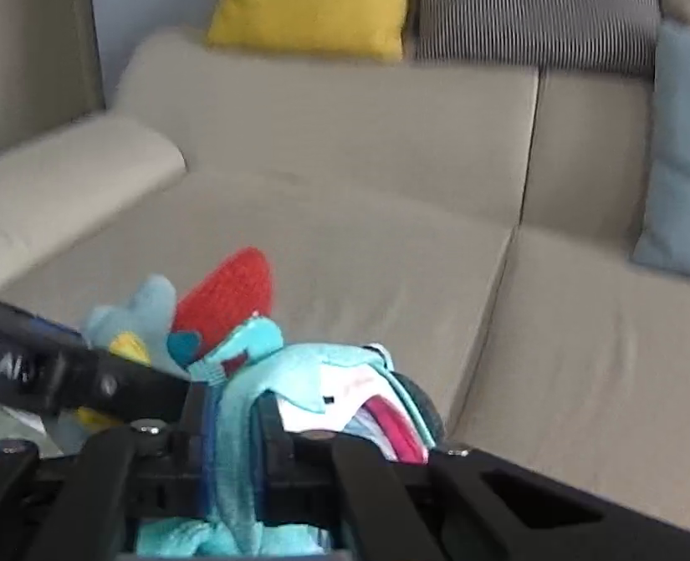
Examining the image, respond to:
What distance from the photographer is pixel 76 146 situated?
1.206 m

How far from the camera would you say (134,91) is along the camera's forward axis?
1.365 metres

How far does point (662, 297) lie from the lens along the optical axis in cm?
86.0

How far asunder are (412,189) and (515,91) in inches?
10.69

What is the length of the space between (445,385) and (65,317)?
1.754 feet

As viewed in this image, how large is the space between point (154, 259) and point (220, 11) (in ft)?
2.026

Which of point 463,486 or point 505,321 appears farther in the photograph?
point 505,321

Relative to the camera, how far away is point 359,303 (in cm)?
86.5

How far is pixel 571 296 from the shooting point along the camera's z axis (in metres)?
0.877

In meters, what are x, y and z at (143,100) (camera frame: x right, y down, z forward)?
(-0.460, -0.419, 1.359)

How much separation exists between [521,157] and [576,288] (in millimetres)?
320

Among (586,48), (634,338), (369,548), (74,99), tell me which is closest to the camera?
(369,548)

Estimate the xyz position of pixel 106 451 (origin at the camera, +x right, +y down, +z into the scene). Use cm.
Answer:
(-3.7, 2.8, 9.3)

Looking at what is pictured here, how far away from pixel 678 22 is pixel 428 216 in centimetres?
61.2

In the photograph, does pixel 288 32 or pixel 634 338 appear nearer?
pixel 634 338

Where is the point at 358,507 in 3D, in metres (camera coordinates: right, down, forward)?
(0.003, 0.031, 0.082)

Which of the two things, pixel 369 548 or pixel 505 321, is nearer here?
pixel 369 548

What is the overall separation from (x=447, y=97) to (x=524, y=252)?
34.1cm

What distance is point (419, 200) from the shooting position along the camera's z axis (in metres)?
1.174

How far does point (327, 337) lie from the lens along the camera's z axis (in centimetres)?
80.2

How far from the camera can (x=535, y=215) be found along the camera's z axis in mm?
1116

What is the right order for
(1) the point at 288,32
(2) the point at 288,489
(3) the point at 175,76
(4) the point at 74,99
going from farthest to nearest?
(4) the point at 74,99, (3) the point at 175,76, (1) the point at 288,32, (2) the point at 288,489

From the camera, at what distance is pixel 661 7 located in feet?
3.271
